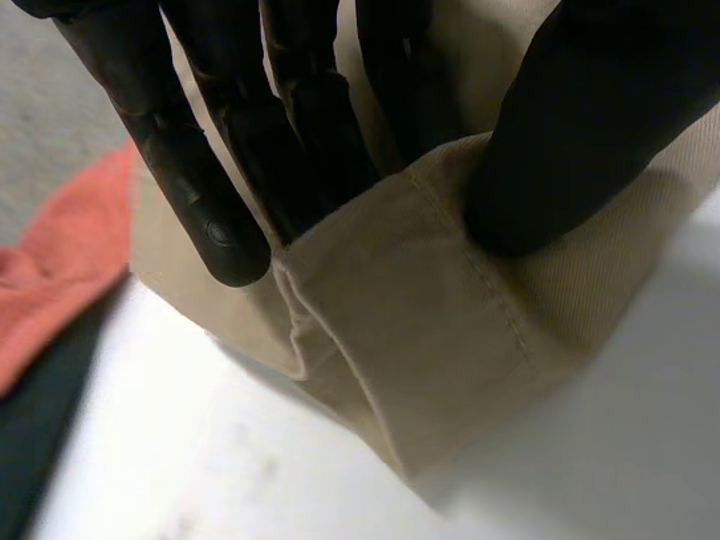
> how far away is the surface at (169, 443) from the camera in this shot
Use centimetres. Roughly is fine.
approx. 24 centimetres
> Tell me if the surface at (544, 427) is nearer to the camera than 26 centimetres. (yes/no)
yes
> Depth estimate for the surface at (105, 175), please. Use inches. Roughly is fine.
approx. 17 inches
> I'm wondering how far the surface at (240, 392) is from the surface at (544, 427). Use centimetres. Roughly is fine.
approx. 13 centimetres
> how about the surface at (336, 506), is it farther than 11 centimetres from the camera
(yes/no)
yes
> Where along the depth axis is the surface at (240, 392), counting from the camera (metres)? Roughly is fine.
approx. 0.24 metres
